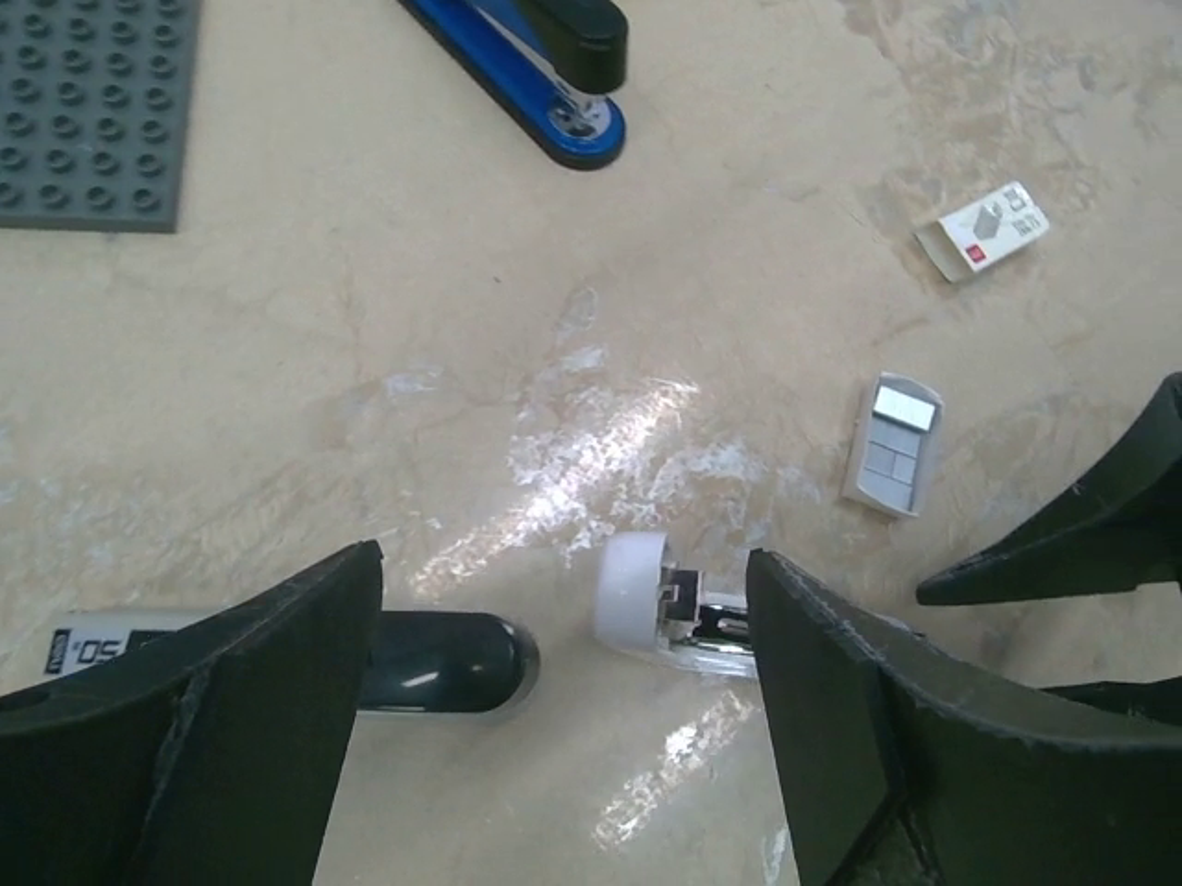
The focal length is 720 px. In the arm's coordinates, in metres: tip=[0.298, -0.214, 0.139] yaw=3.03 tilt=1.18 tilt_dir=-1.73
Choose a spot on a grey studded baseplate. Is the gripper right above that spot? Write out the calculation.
Grey studded baseplate: at (96, 72)
Spot straight below the gripper: (531, 624)
Error right in the image ~ -0.186 m
Error up in the image ~ 0.215 m
Image right, in the arm's axes = (cos(yaw), sin(yaw)) = (cos(3.03), sin(3.03)) = (-0.994, 0.111)
Image up, in the arm's axes = (-sin(yaw), cos(yaw)) = (-0.111, -0.994)
Move = error right * image right + error up * image up = -0.186 * (-0.994, 0.111) + 0.215 * (-0.111, -0.994) = (0.161, -0.234) m
New position = tip + move = (0.298, -0.214) + (0.161, -0.234) = (0.459, -0.448) m
Length of the move = sqrt(0.161**2 + (-0.234)**2) = 0.284 m
Lined up (within 0.02 m)? 0.284 >= 0.02, so no
